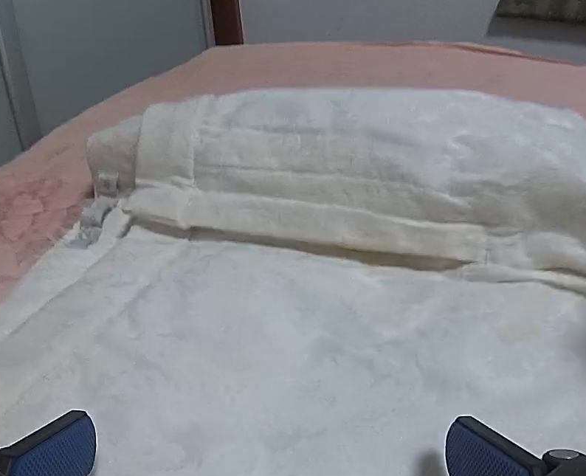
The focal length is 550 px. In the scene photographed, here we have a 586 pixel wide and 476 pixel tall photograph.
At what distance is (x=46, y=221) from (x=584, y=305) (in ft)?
0.925

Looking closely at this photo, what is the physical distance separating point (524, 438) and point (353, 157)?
0.496 feet

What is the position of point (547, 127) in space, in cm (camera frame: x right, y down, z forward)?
(14.1, -6.4, 28.2)

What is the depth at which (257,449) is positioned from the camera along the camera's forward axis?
16.2 centimetres

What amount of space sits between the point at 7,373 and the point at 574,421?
204mm

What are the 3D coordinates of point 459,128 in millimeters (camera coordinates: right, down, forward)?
(82, -55, 261)

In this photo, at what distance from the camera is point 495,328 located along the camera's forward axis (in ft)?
0.685

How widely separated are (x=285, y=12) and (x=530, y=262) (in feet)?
4.977

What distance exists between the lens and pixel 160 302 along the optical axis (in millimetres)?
227

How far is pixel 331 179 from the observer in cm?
26.3

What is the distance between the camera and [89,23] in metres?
0.994

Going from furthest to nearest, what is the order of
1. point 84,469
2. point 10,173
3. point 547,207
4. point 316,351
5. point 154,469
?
point 10,173 → point 547,207 → point 316,351 → point 154,469 → point 84,469

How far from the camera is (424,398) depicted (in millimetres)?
181

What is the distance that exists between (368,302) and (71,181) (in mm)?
213

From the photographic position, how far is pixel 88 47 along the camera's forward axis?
39.43 inches

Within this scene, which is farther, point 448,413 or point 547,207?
point 547,207

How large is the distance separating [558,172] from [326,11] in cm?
145.8

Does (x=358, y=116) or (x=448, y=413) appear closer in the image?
(x=448, y=413)

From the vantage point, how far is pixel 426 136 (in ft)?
0.850

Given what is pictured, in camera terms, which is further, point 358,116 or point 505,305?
point 358,116

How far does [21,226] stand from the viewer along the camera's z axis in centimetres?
29.2

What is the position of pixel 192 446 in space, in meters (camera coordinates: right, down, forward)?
(-0.031, 0.065, 0.162)

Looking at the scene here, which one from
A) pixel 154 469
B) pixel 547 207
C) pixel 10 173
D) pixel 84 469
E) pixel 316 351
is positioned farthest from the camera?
pixel 10 173
